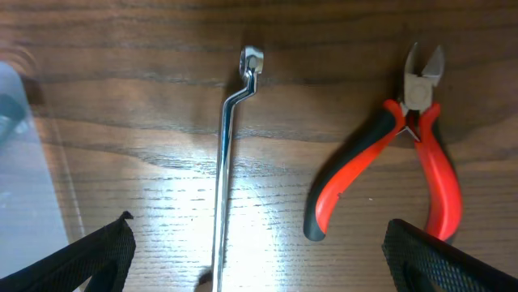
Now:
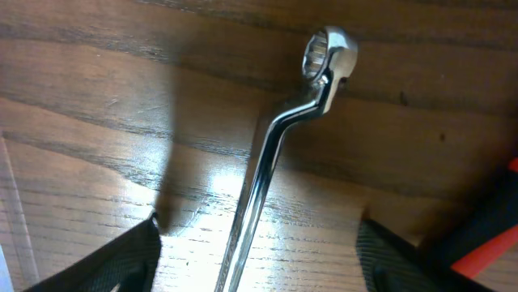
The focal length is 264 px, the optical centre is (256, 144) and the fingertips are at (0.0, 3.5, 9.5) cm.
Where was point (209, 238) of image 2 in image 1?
[203, 196]
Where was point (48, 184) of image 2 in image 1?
[92, 174]
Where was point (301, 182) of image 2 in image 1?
[257, 145]
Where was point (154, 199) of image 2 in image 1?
[162, 173]
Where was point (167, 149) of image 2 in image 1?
[168, 136]
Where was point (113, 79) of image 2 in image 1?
[129, 96]
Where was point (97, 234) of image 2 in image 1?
[127, 206]
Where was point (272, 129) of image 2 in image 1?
[225, 107]
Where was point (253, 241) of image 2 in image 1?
[234, 193]
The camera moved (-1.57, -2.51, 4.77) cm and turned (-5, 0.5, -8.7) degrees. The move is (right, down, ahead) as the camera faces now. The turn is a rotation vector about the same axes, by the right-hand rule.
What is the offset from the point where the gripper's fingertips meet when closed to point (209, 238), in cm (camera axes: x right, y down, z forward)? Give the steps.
Match in image 1: (203, 196)
Lens distortion: small
With the camera's turn undone = (203, 196) rotated by (5, -0.5, 8.7) degrees = (196, 164)
Shift in y = 164 - 238 = -74 px
Pixels from centre = 164 - 144 = 20 px
Depth = (focal length * move down - pixels from centre * move ahead) / shift = (264 * (-2.51) - 20 * 4.77) / (-74) = (-662.64 - 95.4) / (-74) = -758.04 / (-74) = 10.2 cm
Right of the camera = (x - centre x) * depth / focal length = (209 - 256) * 10.2 / 264 = -1.8 cm
Down from the camera = (y - centre y) * depth / focal length = (238 - 144) * 10.2 / 264 = 3.6 cm
From the fingertips = (right, down, depth) - fingertips = (-1.8, 3.6, 10.2) - (0.0, 3.5, 9.5) = (-1.8, 0.1, 0.7) cm
Between the fingers? maybe
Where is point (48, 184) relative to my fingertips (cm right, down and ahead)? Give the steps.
Match in image 1: (92, 174)
Lens distortion: small
With the camera's turn undone = (92, 174) rotated by (5, -0.5, 8.7) degrees = (88, 126)
Shift in y = 126 - 184 = -58 px
Pixels from centre = 126 - 144 = -18 px
Depth = (focal length * move down - pixels from centre * move ahead) / shift = (264 * (-2.51) - (-18) * 4.77) / (-58) = (-662.64 - (-85.86)) / (-58) = -576.78 / (-58) = 9.9 cm
Right of the camera: about -8.0 cm
Down from the camera: about 1.5 cm
From the fingertips = (right, down, depth) - fingertips = (-8.0, 1.5, 9.9) - (0.0, 3.5, 9.5) = (-8.0, -2.0, 0.4) cm
Between the fingers? no
